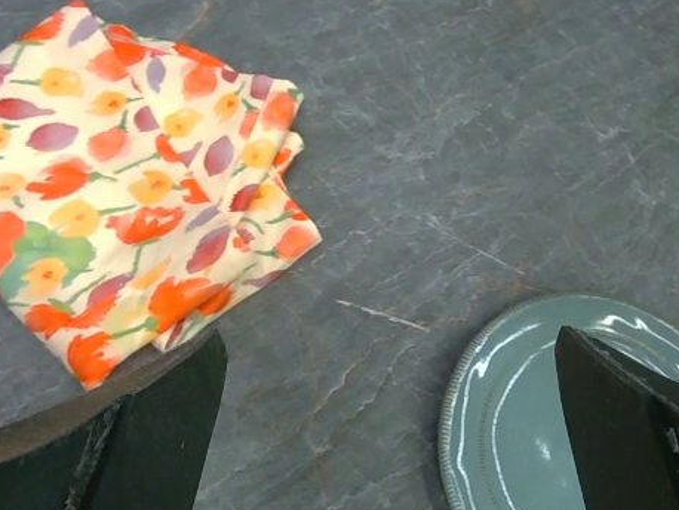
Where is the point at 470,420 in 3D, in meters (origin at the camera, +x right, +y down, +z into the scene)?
(0.083, 0.105, 0.360)

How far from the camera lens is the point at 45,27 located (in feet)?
1.435

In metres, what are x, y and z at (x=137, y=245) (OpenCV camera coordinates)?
(-0.125, -0.006, 0.376)

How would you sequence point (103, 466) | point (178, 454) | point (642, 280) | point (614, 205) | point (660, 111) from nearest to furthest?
point (103, 466) < point (178, 454) < point (642, 280) < point (614, 205) < point (660, 111)

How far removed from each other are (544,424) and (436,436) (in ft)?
0.235

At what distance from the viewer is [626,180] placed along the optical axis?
0.474 m

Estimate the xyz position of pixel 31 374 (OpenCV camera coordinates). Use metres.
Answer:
(-0.188, 0.074, 0.371)

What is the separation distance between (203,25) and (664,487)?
0.515 metres

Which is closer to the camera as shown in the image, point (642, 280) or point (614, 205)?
point (642, 280)

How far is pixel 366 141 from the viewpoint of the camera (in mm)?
472

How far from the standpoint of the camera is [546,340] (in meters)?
0.389

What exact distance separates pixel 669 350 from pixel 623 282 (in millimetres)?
63

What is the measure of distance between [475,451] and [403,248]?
154 mm

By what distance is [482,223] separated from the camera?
0.445 meters

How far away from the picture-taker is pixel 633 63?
1.764 ft

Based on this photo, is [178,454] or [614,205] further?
[614,205]

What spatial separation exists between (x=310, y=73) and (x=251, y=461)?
0.315m

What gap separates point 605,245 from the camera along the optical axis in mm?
444

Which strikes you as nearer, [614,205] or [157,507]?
[157,507]

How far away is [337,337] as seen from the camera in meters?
0.396

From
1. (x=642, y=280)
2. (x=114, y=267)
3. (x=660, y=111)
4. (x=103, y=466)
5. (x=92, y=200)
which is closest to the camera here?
(x=103, y=466)

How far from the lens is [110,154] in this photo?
416 millimetres

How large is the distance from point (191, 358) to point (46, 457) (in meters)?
0.049
